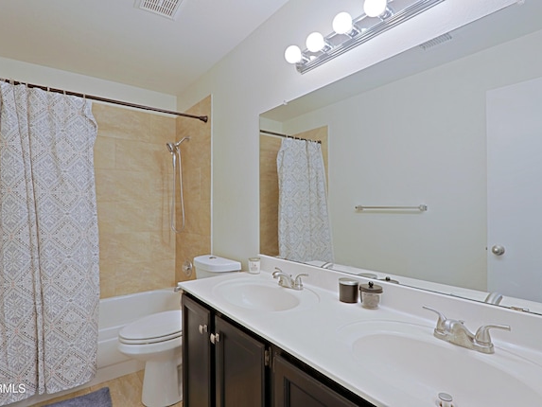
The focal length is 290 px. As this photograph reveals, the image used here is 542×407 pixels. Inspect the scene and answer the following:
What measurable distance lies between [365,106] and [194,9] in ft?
3.90

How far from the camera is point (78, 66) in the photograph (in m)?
2.34

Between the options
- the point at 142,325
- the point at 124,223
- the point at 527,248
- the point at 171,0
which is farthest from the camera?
the point at 124,223

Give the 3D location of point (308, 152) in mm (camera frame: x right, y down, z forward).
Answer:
(201, -273, 1569)

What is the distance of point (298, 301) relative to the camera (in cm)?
129

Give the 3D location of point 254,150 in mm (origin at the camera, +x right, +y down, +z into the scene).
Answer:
(-109, -351, 1897)

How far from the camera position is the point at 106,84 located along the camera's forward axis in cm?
261

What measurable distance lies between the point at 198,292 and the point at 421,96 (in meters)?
1.27

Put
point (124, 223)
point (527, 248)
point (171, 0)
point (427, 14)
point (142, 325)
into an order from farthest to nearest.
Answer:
point (124, 223)
point (142, 325)
point (171, 0)
point (427, 14)
point (527, 248)

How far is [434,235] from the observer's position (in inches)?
43.3

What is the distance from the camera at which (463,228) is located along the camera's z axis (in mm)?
1028

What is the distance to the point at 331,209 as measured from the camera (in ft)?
4.79

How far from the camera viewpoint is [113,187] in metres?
2.64

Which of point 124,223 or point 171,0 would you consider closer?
point 171,0

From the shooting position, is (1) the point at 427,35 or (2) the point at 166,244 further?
(2) the point at 166,244

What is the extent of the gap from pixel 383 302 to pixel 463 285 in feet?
0.93

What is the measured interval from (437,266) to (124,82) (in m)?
2.88

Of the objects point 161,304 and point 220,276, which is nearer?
point 220,276

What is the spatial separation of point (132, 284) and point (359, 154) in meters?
2.41

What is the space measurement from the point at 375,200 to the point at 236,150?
1.13 metres

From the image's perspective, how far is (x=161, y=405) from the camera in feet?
5.97

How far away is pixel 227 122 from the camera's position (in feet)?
7.16

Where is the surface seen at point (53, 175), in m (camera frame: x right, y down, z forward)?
(-1.48, -0.19, 1.91)
